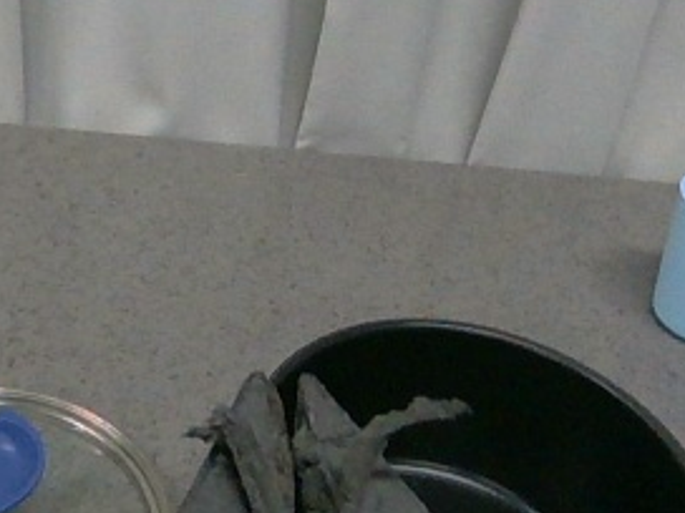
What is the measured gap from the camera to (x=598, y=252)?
68.0 centimetres

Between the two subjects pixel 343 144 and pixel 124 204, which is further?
pixel 343 144

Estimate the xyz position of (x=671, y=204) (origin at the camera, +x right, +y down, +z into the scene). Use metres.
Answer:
(0.226, -0.037, 0.747)

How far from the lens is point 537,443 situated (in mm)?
451

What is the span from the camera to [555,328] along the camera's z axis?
1.989 feet

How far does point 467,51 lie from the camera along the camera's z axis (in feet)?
2.337

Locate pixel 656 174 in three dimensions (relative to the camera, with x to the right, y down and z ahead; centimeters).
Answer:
(22.5, -6.0, 77.6)

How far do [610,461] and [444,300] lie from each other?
7.87 inches

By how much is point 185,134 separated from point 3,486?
0.393 m

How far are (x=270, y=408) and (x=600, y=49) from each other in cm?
64.9

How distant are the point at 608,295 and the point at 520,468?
208 mm

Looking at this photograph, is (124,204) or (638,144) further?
(638,144)

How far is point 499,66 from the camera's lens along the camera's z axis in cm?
72.1

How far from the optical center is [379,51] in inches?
27.08

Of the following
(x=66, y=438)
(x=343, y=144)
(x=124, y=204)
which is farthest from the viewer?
(x=343, y=144)

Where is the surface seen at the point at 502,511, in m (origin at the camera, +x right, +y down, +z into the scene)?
(0.069, 0.113, 0.465)

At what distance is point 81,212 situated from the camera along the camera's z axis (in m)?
0.625

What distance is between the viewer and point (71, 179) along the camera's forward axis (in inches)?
25.74

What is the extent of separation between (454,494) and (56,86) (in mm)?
413

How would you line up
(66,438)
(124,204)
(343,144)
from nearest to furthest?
(66,438) → (124,204) → (343,144)

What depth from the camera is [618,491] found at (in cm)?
42.3

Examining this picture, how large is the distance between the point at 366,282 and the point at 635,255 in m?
0.188
